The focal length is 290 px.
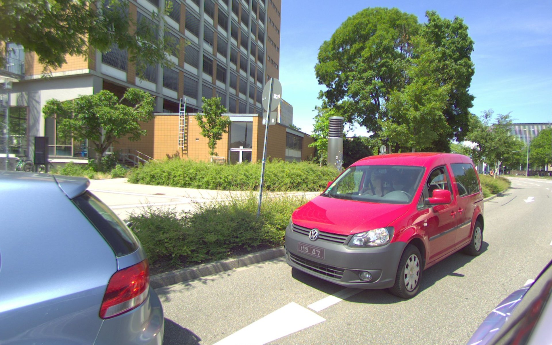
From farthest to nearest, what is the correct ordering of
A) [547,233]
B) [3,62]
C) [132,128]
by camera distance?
[132,128]
[547,233]
[3,62]

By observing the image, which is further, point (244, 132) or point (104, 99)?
point (244, 132)

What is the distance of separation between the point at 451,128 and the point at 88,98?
31.1 m

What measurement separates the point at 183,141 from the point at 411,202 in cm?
2220

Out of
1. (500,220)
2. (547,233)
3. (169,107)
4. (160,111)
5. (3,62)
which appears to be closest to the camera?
(3,62)

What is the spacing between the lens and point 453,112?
1244 inches

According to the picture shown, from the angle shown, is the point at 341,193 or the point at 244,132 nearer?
the point at 341,193

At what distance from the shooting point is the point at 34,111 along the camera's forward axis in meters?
24.2

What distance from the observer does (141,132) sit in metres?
20.7

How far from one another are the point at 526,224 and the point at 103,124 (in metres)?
22.0

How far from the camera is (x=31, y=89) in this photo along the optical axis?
959 inches

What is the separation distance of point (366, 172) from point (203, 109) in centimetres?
1309

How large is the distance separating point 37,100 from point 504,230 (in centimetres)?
3154

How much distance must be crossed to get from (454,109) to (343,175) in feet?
98.9

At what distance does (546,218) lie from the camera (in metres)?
9.37

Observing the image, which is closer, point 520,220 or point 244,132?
point 520,220

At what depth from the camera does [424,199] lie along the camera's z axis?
376cm

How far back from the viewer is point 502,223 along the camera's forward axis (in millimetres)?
8180

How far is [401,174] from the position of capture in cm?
575

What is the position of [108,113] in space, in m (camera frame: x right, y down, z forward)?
(-10.97, -3.58, 19.07)

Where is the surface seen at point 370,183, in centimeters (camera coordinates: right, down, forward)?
(185, 26, 538)

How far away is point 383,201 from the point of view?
3.80m

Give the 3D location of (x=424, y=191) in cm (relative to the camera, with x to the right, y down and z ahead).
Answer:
(240, 33, 449)
